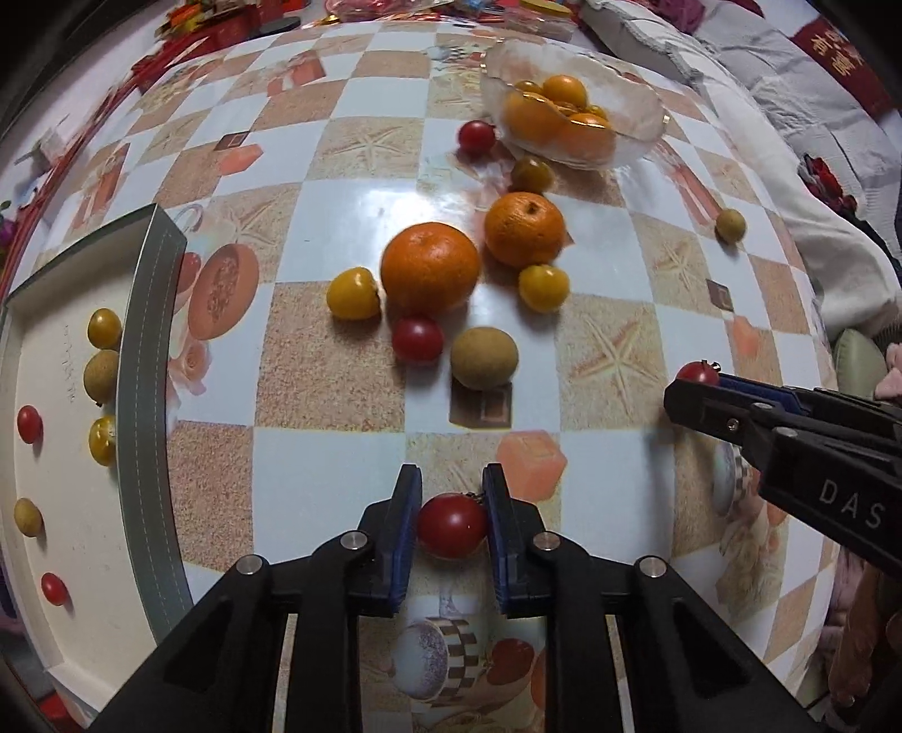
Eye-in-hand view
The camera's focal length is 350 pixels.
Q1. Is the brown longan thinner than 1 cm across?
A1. No

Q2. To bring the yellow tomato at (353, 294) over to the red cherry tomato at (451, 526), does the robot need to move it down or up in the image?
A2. down

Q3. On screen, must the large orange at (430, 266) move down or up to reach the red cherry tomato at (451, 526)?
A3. down

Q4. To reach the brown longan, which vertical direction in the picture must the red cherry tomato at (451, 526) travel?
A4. up

